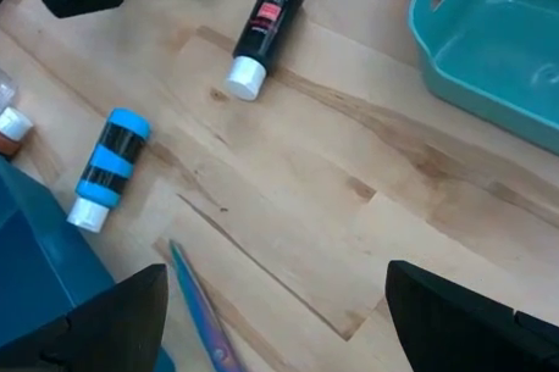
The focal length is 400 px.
For the black bottle at <265, 32> to end up at the blue paint bottle at <121, 142>, does it shift right or left?
left
What 3D move in camera directions (left/right, up/down, forward/back) takes the small teal bin at <531, 61> to the position of the black bottle at <265, 32>? In metres, please. A rough figure will do.
left 0.16; up 0.04; forward 0.05
Would the gripper fingertips undershoot the blue paint bottle at <121, 142> given a forward move of 0.51 metres?
No.
Moving the small teal bin at <531, 61> toward the blue paint bottle at <121, 142>: up or down, as seen in the picture?
down
